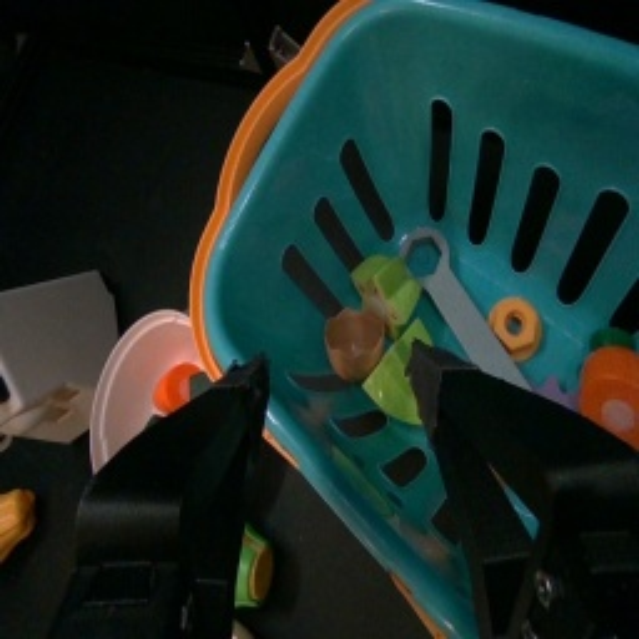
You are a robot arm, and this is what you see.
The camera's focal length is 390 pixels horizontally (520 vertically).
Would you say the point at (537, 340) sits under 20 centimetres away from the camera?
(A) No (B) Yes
A
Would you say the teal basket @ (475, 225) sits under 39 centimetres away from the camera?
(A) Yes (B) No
A
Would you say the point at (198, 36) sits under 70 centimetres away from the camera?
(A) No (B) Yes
B
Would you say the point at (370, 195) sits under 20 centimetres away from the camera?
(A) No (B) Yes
A
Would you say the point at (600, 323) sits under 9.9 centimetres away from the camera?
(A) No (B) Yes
A
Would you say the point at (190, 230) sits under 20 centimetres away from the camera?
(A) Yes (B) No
B
